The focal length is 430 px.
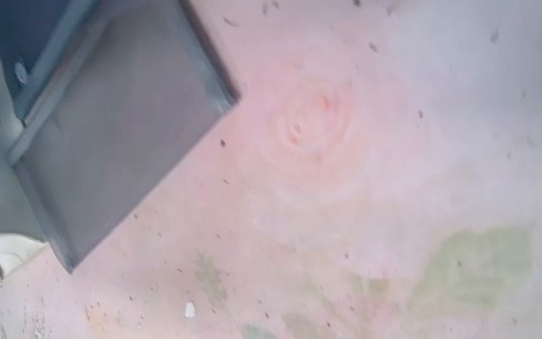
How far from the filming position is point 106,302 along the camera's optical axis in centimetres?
32.5

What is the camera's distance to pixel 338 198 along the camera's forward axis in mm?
211

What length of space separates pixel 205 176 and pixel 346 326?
0.356ft

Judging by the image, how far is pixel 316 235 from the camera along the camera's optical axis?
21.9 cm

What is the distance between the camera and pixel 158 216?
0.922 feet

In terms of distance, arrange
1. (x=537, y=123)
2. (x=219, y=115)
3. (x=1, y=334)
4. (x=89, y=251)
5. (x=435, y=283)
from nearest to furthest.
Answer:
(x=537, y=123) → (x=435, y=283) → (x=219, y=115) → (x=89, y=251) → (x=1, y=334)

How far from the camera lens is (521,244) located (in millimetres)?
174

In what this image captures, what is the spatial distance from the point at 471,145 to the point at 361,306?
8.1 cm

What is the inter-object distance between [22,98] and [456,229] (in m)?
0.333

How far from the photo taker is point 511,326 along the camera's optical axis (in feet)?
0.581

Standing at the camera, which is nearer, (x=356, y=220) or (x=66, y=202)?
(x=356, y=220)

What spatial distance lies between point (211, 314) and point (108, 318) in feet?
0.380

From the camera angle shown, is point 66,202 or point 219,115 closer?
point 219,115

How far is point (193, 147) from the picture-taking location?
25.8cm

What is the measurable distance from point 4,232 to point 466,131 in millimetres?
332

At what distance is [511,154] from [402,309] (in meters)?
0.073

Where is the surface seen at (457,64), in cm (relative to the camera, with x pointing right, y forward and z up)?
(6.9, 18.2, 3.6)

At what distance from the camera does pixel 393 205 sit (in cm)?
19.7

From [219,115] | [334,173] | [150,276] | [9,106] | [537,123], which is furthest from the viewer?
[9,106]

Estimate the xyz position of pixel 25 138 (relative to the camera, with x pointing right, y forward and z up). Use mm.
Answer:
(-209, 347, 24)

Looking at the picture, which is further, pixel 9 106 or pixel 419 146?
pixel 9 106

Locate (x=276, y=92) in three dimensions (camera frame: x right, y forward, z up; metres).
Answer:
(0.001, 0.224, 0.035)

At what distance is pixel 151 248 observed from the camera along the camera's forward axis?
289 mm
